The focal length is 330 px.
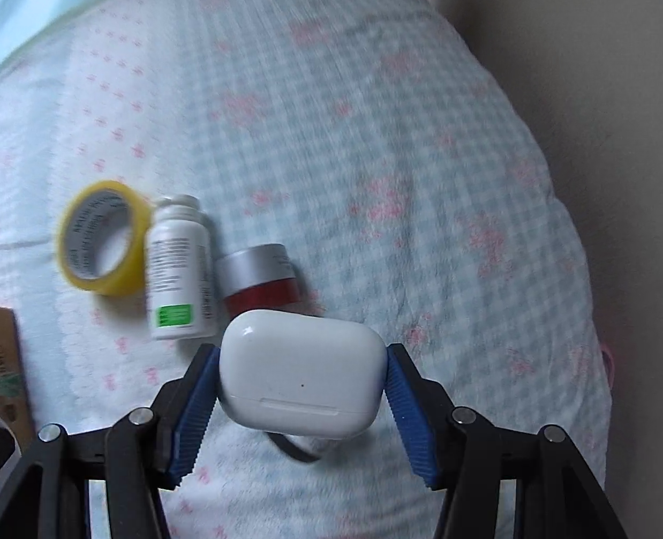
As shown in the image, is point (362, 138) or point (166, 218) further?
point (362, 138)

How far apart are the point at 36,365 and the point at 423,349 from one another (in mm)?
368

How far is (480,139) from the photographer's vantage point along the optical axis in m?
0.267

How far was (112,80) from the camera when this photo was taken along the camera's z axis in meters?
0.274

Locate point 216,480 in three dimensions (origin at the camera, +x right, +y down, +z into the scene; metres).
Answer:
(-0.088, 0.171, 0.213)

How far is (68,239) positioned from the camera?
21.4 centimetres

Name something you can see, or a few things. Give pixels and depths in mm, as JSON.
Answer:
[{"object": "earbud case", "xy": [299, 373], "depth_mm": 94}]

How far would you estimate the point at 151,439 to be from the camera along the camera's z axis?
0.203 feet

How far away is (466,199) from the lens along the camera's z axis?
0.253 metres

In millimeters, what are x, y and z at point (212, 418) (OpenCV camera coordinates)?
(-90, 117, 226)

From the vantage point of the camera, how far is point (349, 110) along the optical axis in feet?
0.870

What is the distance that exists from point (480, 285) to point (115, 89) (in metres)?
0.420

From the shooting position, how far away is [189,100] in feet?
0.879

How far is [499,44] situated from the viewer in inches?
15.57

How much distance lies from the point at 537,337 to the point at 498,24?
1.587 ft

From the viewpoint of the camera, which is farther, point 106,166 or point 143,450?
point 106,166

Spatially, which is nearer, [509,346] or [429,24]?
[509,346]

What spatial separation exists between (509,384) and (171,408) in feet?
0.817
